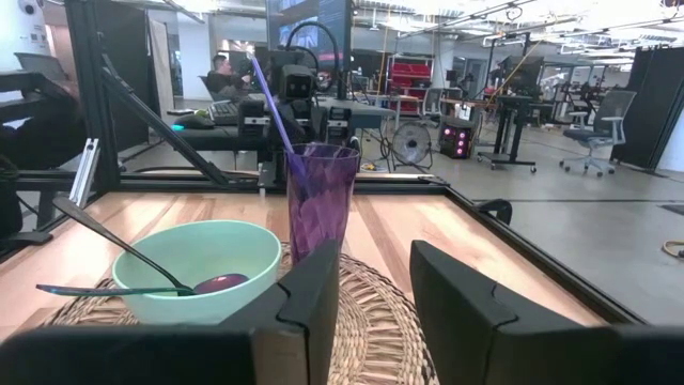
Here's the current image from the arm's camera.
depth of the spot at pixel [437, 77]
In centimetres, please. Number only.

529

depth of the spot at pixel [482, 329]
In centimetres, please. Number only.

6

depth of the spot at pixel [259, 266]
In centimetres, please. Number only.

38

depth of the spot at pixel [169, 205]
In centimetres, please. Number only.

65

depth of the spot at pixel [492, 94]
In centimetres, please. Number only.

455

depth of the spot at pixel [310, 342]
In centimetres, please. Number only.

6

